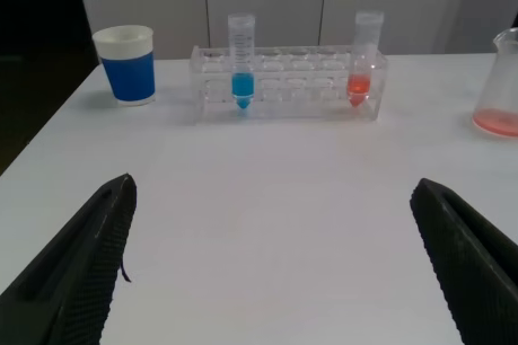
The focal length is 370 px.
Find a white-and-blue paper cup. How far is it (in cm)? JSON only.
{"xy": [119, 41], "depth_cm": 45.0}
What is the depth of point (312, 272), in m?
0.28
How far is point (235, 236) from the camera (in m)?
0.32
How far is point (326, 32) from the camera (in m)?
1.29
